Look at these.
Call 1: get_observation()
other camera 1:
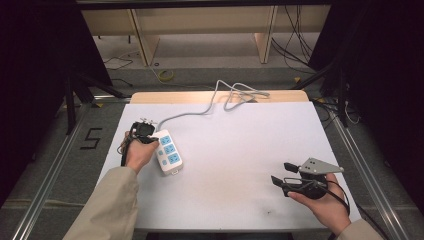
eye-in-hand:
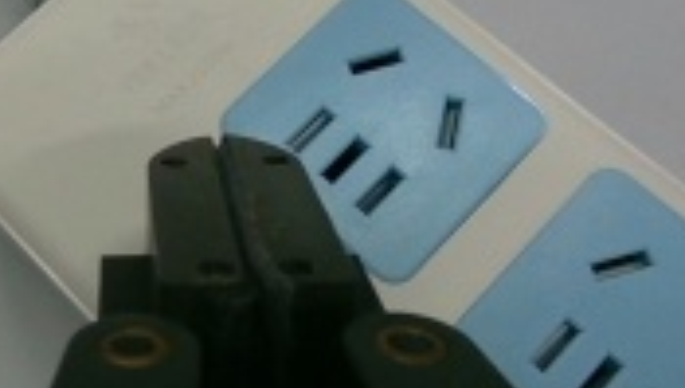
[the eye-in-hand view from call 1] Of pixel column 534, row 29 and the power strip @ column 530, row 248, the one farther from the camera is pixel column 534, row 29.
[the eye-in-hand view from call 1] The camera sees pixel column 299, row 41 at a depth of 12.6 cm.
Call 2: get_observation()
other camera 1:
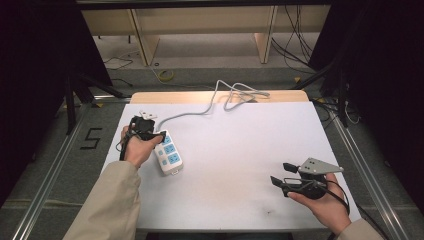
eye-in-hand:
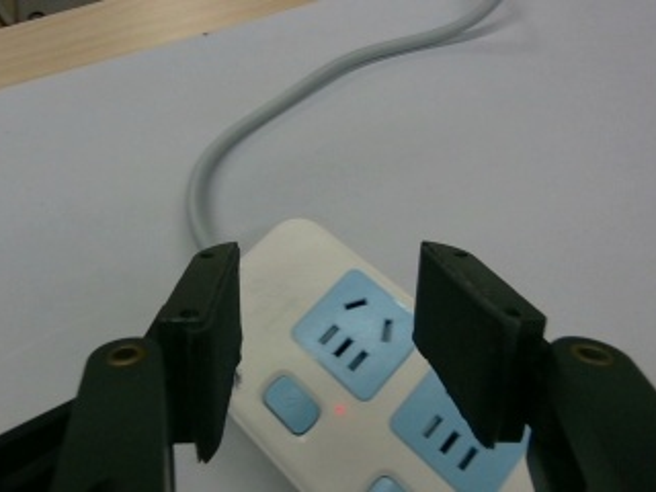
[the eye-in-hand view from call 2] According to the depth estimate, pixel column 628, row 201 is 21.3 cm from the camera.
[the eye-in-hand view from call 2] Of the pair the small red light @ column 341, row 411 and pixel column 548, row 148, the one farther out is pixel column 548, row 148.
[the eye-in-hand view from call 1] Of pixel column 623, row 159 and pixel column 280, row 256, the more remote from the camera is pixel column 623, row 159.
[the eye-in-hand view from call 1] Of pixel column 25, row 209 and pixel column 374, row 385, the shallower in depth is pixel column 374, row 385.
